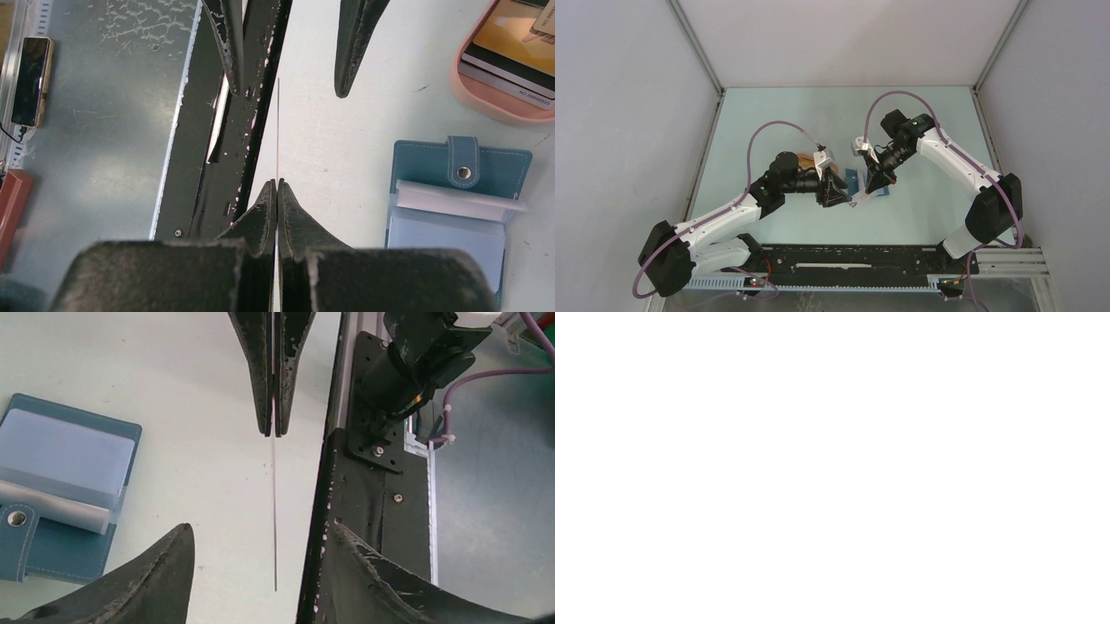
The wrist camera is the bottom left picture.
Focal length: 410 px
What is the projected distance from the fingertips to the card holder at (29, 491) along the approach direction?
0.080 m ahead.
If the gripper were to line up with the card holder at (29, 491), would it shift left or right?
Looks like left.
